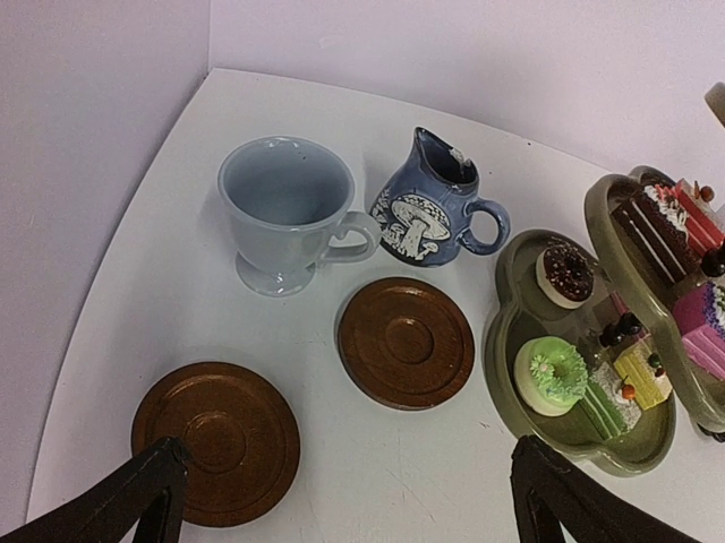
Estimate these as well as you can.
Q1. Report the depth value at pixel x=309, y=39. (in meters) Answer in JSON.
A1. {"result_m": 0.456}

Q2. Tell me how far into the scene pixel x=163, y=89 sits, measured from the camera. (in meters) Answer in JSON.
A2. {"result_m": 0.349}

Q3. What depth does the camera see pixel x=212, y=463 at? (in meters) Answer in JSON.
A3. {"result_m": 0.208}

